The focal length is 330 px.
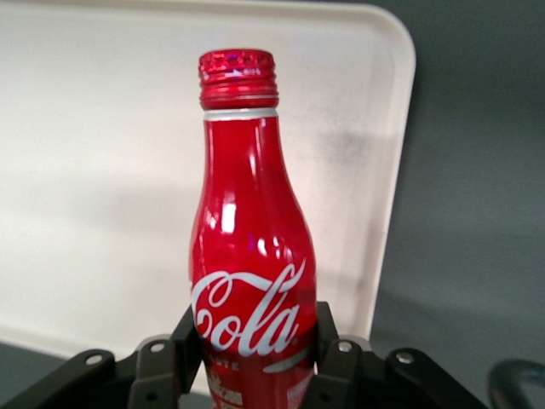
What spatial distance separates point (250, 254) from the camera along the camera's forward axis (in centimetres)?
10.1

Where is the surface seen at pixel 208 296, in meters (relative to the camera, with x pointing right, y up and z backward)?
(-0.022, -0.030, -0.106)

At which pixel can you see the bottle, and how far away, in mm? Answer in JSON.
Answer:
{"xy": [249, 256], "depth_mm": 101}

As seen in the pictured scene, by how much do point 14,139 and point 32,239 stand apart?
0.273 feet

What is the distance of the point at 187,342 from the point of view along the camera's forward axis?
0.390ft

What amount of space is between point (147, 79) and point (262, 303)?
206 mm

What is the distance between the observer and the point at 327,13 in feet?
0.691

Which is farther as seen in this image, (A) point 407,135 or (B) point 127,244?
(B) point 127,244

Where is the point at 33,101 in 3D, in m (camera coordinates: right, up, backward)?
(-0.194, 0.082, -0.259)

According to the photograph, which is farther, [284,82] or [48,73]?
[48,73]

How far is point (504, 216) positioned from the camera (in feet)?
0.678

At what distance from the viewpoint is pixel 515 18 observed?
0.645 ft

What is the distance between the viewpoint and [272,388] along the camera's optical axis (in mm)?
113

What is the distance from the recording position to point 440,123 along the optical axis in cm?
20.9

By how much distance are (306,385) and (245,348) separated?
0.033 meters

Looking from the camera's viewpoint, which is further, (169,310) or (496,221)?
(169,310)

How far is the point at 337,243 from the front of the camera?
22.6 centimetres

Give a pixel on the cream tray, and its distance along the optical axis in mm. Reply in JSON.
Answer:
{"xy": [94, 170], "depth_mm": 255}

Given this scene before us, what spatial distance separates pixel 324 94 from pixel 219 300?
16.3 centimetres
